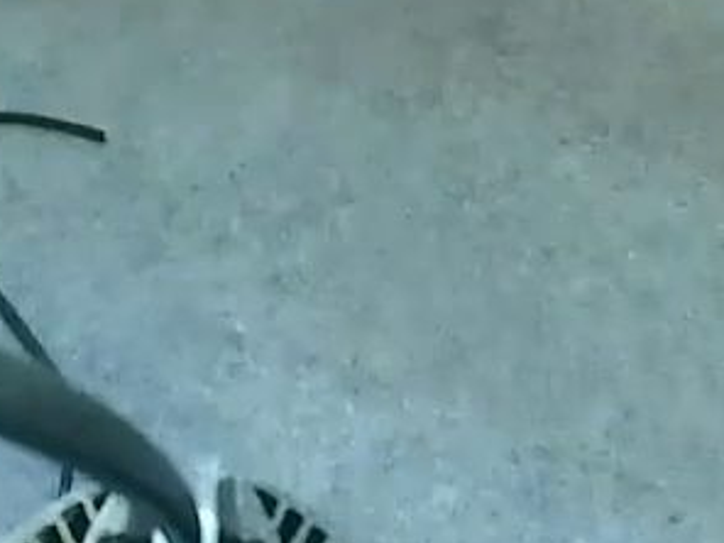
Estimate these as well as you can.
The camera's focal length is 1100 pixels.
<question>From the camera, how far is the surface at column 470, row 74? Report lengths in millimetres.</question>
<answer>Approximately 418 mm.</answer>
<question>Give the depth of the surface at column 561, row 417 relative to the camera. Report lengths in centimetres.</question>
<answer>Approximately 32 cm.</answer>
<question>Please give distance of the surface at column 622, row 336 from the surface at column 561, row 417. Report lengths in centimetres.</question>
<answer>Approximately 4 cm.</answer>
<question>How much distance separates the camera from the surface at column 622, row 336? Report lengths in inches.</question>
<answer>Approximately 13 in.</answer>
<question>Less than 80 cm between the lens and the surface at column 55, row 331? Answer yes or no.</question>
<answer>Yes.</answer>
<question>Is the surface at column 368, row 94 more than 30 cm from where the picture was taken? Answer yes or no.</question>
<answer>Yes.</answer>
